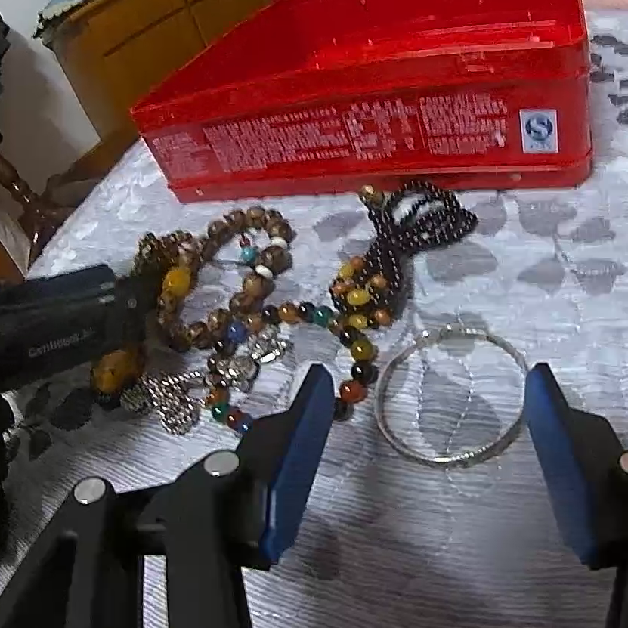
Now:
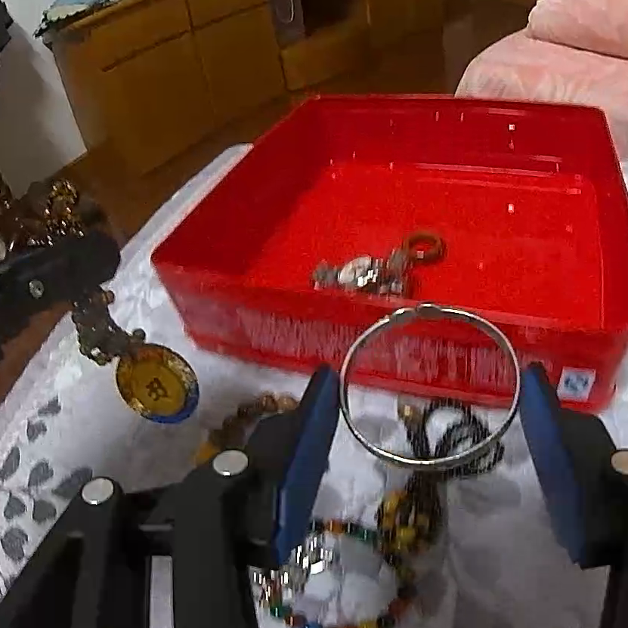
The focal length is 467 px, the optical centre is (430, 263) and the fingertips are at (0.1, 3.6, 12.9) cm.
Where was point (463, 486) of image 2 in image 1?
[431, 258]
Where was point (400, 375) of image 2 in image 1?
[360, 156]
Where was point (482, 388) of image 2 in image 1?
[442, 153]
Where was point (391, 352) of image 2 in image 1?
[347, 131]
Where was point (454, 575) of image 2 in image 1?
[419, 346]
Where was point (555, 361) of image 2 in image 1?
[510, 105]
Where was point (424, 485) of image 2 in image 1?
[384, 250]
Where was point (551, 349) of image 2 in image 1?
[502, 89]
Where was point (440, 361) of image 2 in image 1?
[393, 125]
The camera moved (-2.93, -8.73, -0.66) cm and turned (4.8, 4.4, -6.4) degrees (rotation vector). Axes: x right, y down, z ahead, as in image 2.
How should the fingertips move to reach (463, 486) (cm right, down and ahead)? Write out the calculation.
Match in image 1: (431, 258)
Lens distortion: too large to triangulate
Depth ≈ 19.2 cm
Right of the camera ≈ 1.5 cm
Down from the camera ≈ 10.1 cm
Offset = (right, down, depth) - fingertips = (1.5, 10.1, 19.2) - (0.1, 3.6, 12.9) = (1.4, 6.5, 6.3) cm
Would the fingertips close on that exact spot? no
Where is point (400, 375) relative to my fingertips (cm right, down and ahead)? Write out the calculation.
Match in image 1: (360, 156)
Lens distortion: small
With the camera's turn undone = (360, 156) rotated by (-4.8, -4.4, 6.4) degrees = (335, 186)
Parallax in y = 186 - 375 = -189 px
Pixels from centre = 186 - 263 = -77 px
Depth = (focal length * move down - pixels from centre * move ahead) / parallax = (467 * (-8.73) - (-77) * (-0.66)) / (-189) = (-4076.91 - 50.82) / (-189) = -4127.73 / (-189) = 21.8 cm
Right of the camera = (x - centre x) * depth / focal length = (400 - 430) * 21.8 / 467 = -1.4 cm
Down from the camera = (y - centre y) * depth / focal length = (375 - 263) * 21.8 / 467 = 5.2 cm
Offset = (right, down, depth) - fingertips = (-1.4, 5.2, 21.8) - (0.1, 3.6, 12.9) = (-1.5, 1.6, 8.9) cm
Would the fingertips close on that exact spot? no
